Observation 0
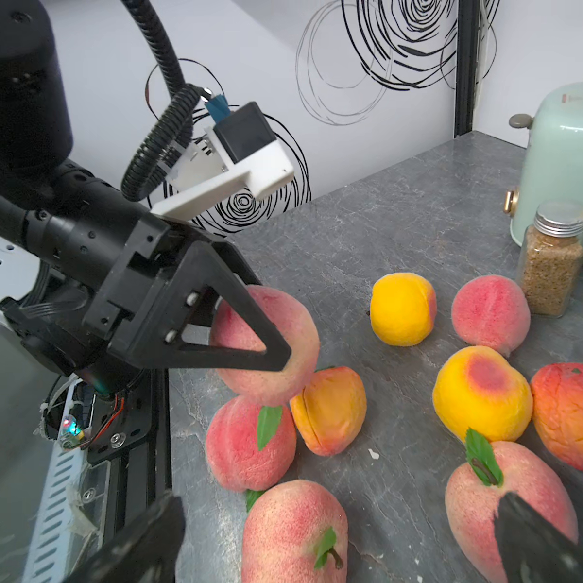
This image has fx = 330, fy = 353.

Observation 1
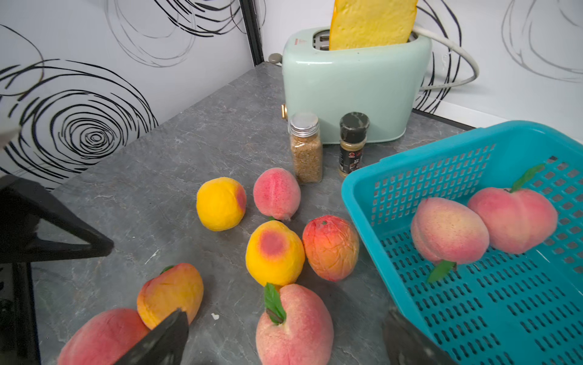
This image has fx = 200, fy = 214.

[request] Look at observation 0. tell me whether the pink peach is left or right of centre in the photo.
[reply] Right.
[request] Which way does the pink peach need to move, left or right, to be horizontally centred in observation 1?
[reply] Left.
